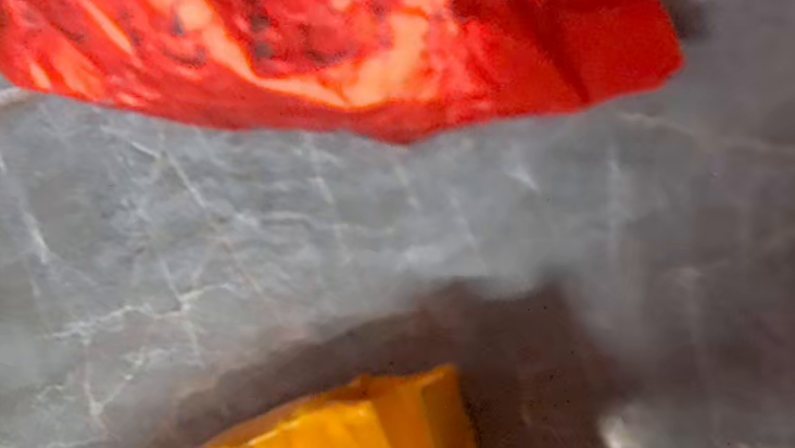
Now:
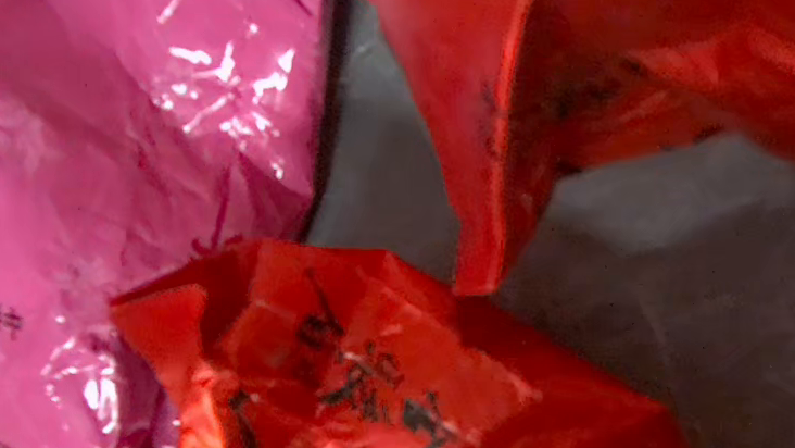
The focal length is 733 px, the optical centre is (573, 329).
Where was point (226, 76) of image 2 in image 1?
out of view
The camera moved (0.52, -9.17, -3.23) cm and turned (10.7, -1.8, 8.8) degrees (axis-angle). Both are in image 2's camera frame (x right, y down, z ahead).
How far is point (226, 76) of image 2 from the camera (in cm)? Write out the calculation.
Same point in image 1: out of view, so can't triangulate
Depth ~ 10.7 cm
